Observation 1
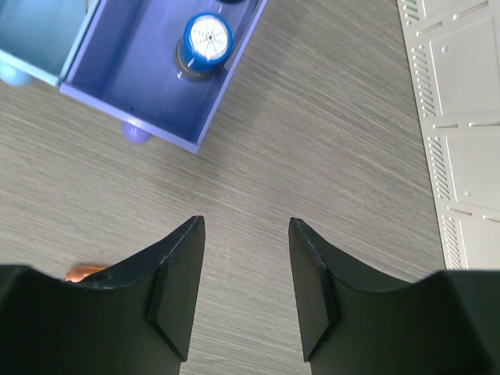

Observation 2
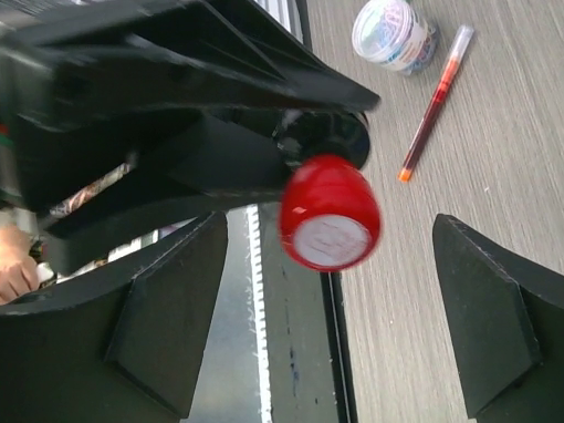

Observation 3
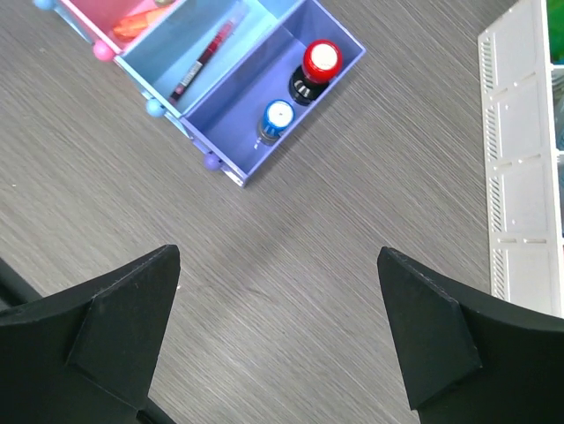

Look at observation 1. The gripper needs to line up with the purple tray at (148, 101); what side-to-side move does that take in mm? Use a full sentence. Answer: To line the gripper up with the purple tray at (148, 101), it needs to move 74 mm left.
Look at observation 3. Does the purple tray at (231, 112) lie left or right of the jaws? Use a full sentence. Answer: Relative to the end effector, the purple tray at (231, 112) falls on the left.
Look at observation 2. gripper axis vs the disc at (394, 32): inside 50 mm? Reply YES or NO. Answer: NO
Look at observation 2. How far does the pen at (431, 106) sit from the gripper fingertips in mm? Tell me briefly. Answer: Distance from the fingertips to the pen at (431, 106): 250 mm.
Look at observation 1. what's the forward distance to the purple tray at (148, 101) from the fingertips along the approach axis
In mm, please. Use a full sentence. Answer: Ignoring sideways offset, the purple tray at (148, 101) is ahead of the fingertips along the tool axis by 113 mm.
